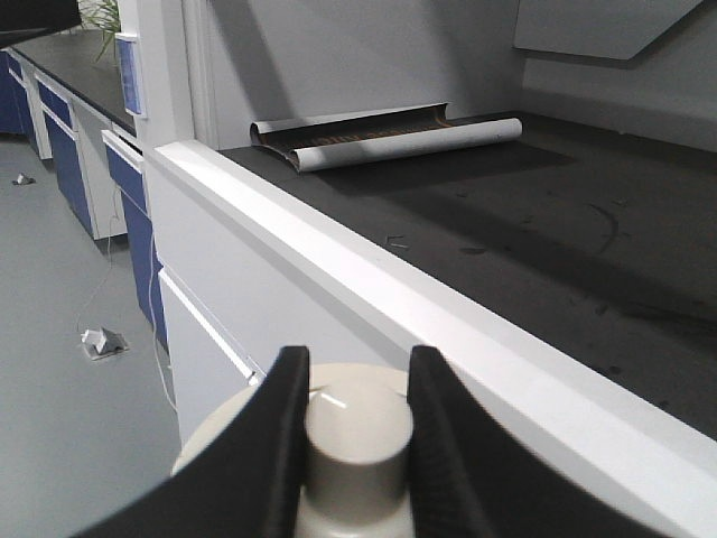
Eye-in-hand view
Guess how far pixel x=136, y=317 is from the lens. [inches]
76.1 in
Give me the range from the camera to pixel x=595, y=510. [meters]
0.073 m
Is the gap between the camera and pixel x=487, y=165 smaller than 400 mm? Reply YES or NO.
NO
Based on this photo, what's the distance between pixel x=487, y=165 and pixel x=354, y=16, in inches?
13.4 in
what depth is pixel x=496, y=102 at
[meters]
1.181 m
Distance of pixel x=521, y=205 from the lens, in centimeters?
67.0 cm
